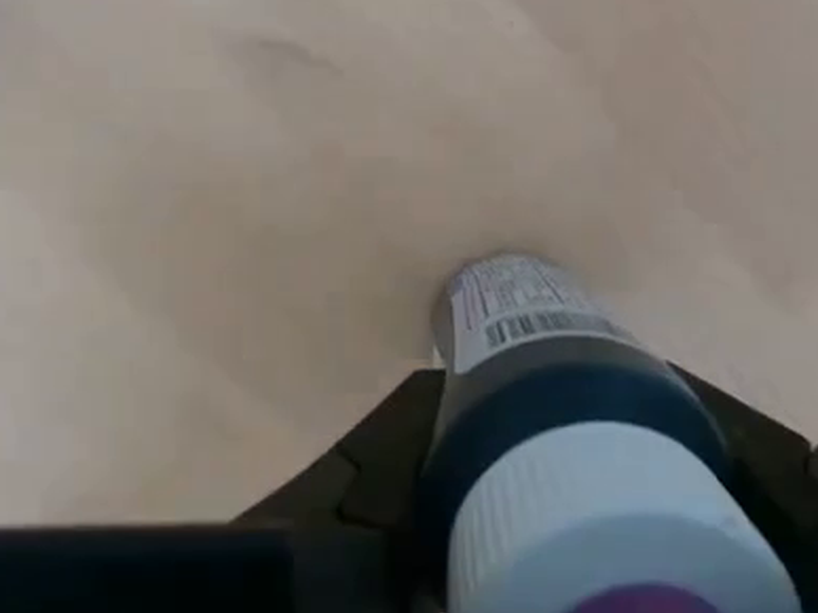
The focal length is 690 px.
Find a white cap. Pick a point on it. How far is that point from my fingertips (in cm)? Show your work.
Where the fingertips would meet: at (550, 386), depth ~ 10.9 cm
White cap: at (599, 512), depth ~ 5.6 cm
Forward = object depth - fingertip depth = 5.6 - 10.9 = -5.3 cm
Right of the fingertips ~ -0.1 cm
Down from the fingertips ~ 0.1 cm
Total distance = sqrt(forward**2 + right**2 + down**2) = sqrt((-5.3)**2 + (-0.1)**2 + 0.1**2) = 5.3 cm
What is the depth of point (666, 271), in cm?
15.0
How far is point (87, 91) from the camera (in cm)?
12.8
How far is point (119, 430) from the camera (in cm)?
14.4
